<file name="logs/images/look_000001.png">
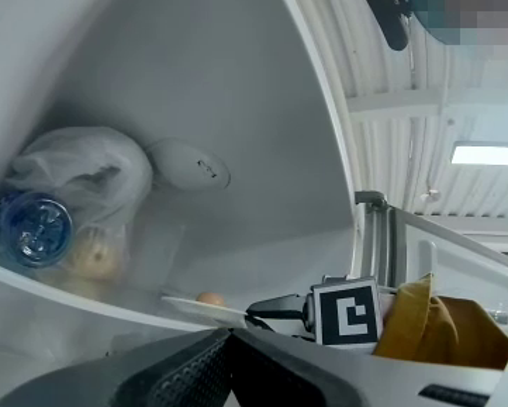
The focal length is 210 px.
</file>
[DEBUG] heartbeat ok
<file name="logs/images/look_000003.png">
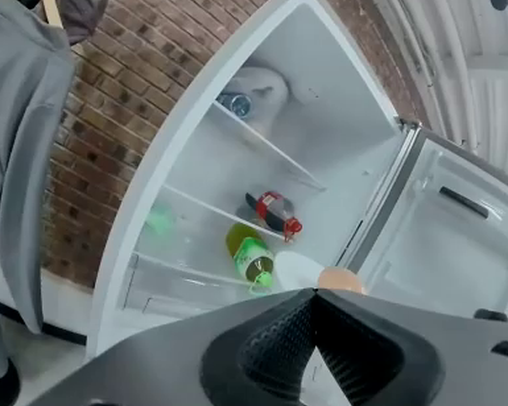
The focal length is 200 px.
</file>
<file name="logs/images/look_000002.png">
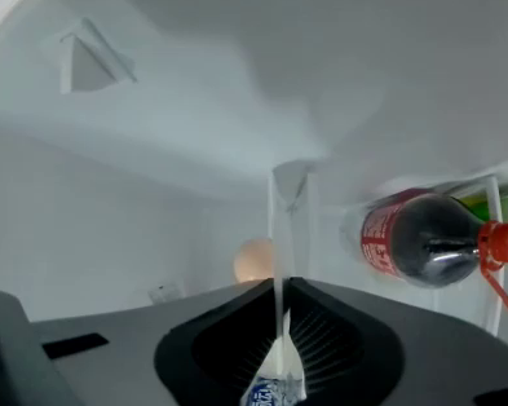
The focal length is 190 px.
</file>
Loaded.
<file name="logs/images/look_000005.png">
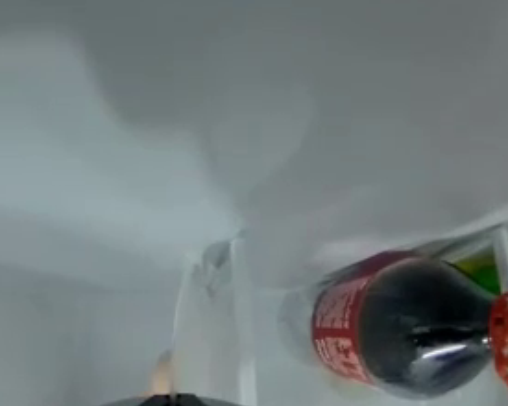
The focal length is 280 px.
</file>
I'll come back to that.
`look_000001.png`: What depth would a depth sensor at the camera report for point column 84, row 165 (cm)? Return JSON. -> {"answer_cm": 18.2}
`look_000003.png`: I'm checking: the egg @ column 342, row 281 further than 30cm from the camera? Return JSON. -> {"answer": false}
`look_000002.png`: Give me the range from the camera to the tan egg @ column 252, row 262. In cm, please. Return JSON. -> {"answer_cm": 13.9}
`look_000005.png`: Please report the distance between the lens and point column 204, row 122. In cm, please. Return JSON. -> {"answer_cm": 7.2}
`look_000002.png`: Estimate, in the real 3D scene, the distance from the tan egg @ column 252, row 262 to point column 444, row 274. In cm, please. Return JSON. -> {"answer_cm": 16.9}
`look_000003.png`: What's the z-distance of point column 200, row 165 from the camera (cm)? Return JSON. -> {"answer_cm": 69.4}
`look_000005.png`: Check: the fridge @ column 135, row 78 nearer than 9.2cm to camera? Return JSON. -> {"answer": true}
